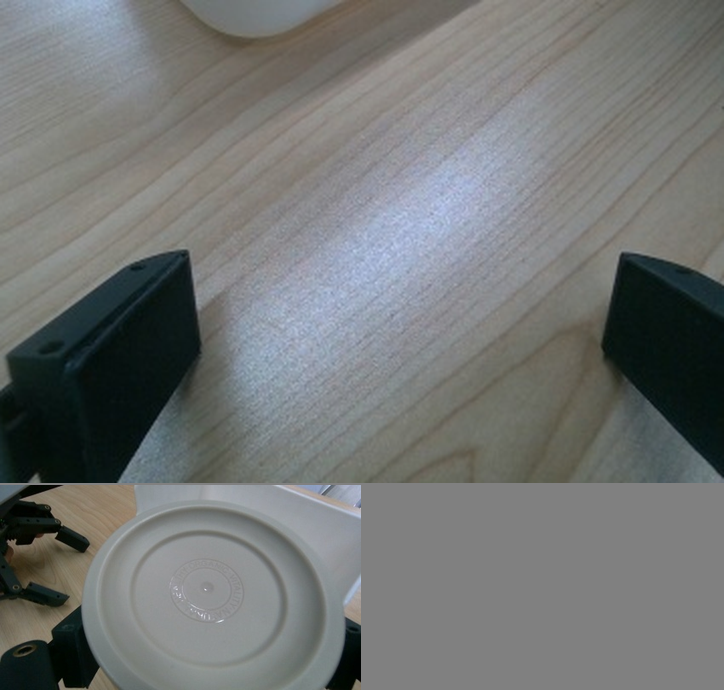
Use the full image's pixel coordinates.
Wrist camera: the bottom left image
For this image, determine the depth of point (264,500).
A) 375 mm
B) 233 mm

B)

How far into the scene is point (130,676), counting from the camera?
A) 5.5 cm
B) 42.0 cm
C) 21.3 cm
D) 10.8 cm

A)

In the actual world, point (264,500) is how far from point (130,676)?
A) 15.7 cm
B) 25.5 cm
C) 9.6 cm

B)

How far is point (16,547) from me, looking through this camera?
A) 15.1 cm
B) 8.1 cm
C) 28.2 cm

C)

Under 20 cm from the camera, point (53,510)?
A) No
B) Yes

A)

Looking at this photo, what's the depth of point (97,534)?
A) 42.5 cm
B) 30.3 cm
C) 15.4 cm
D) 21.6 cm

B)

